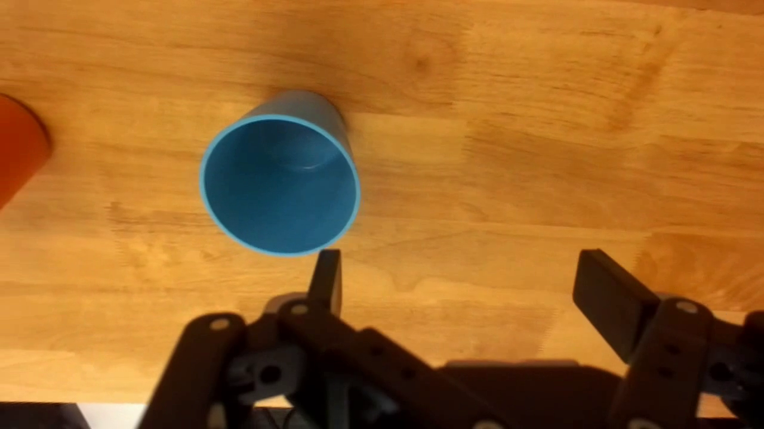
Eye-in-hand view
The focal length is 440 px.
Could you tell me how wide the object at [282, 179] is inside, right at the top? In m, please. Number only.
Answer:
0.070
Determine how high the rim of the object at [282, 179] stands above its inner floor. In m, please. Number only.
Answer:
0.087
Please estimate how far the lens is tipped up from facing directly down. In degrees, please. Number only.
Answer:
31
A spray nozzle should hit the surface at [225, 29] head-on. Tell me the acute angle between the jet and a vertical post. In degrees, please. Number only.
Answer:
0
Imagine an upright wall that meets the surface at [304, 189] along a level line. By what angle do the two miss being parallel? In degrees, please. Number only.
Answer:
4
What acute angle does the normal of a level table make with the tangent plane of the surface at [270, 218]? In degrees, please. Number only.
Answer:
2
